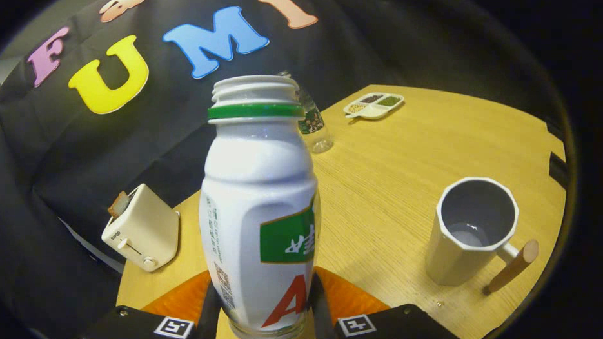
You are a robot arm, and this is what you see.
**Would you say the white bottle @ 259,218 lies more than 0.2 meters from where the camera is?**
No.

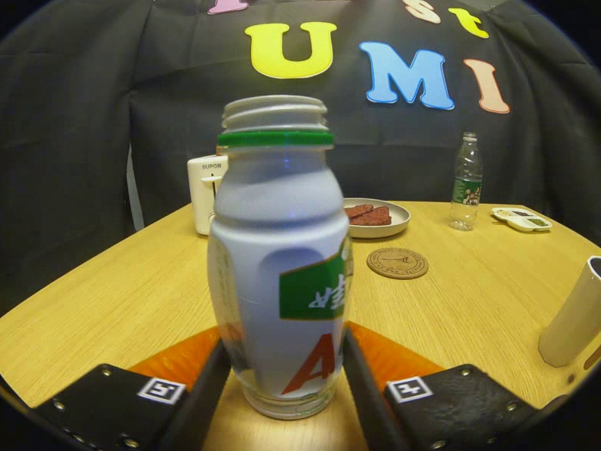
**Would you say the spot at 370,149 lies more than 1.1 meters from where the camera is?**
No.

